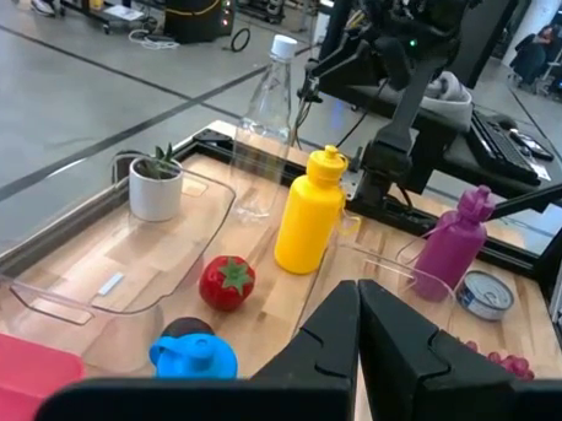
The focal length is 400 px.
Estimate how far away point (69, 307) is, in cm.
34.0
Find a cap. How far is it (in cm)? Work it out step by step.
Position in the image: (194, 356)
Edge pixels: (150, 356), (234, 356)
Size in pixels = 234 - 150 = 84 px
Physical size: about 5.2 cm
Distance = focal length * physical size / size in pixels = 400 * 5.2 / 84 = 24.8 cm
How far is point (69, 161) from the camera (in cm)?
212.6
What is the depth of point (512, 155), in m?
1.049
